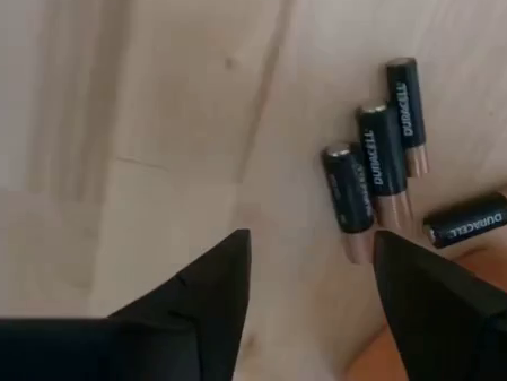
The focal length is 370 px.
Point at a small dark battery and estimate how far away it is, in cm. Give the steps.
Location: (344, 173)
Edges: (333, 206), (369, 199)
Apparent span = √((369 - 333)² + (206 - 199)²) = 37 px
Physical span ≈ 1.4 cm
Depth = focal length × physical span / apparent span = 370 × 1.4 / 37 = 14.0 cm
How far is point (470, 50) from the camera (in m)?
0.130
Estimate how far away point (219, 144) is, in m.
0.132
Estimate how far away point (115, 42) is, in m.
0.115
